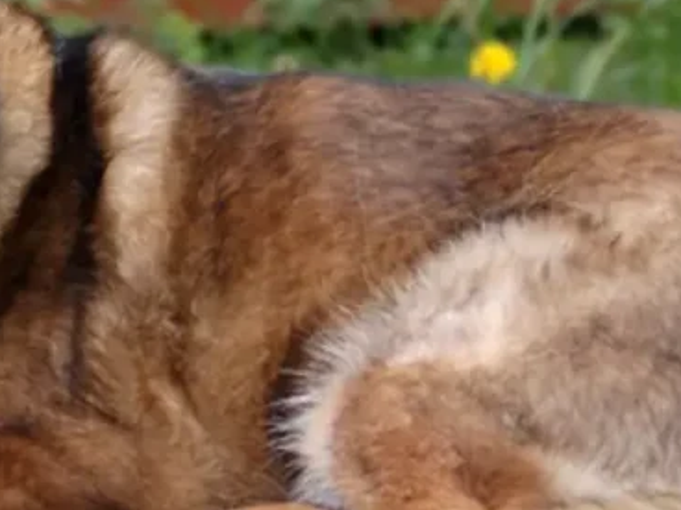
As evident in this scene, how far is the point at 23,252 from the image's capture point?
4754 mm

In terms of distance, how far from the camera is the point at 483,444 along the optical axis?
14.1 ft

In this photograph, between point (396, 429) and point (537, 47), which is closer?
point (396, 429)

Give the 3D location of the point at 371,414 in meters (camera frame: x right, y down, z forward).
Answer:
(0.04, 0.23, 4.39)

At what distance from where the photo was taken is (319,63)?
34.0ft

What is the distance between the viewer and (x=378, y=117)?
4.88m

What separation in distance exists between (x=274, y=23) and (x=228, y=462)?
592 cm

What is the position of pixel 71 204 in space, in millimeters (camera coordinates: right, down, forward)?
(-424, -80, 4811)

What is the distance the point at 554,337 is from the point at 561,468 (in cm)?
21

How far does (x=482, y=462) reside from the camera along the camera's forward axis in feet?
14.0

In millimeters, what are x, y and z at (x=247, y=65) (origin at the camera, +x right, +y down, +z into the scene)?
(-309, -628, 10135)

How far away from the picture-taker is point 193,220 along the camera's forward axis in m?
4.79

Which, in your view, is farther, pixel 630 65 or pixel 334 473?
pixel 630 65

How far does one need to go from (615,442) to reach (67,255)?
0.97 meters

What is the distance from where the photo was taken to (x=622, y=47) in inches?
375

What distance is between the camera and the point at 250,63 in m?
10.3

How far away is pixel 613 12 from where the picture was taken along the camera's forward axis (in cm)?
999

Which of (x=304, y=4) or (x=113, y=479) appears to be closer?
(x=113, y=479)

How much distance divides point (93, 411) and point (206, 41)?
6.05m

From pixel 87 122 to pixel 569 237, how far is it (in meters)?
0.86

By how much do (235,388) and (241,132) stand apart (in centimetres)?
47
